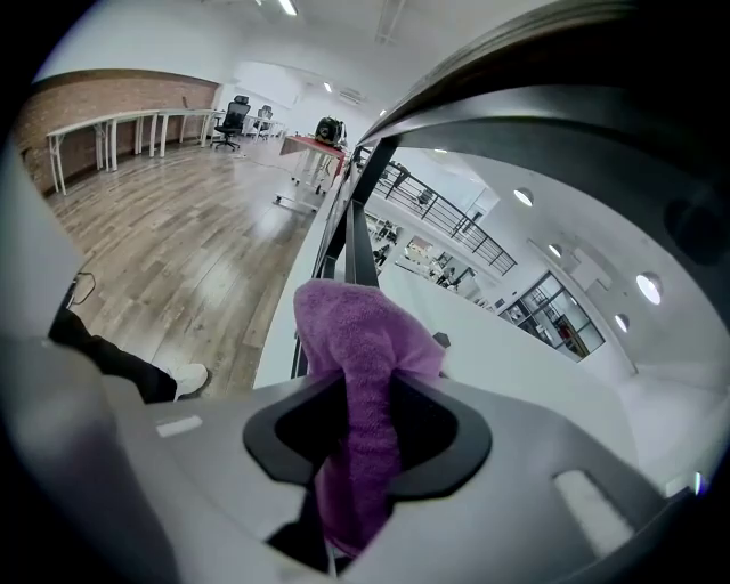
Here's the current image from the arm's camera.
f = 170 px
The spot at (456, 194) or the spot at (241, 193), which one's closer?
The spot at (241, 193).
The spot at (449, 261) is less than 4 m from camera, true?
No.
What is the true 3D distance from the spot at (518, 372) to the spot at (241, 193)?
3.13 m.
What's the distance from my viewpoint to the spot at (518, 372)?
0.95 m.
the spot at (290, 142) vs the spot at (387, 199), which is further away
The spot at (387, 199).
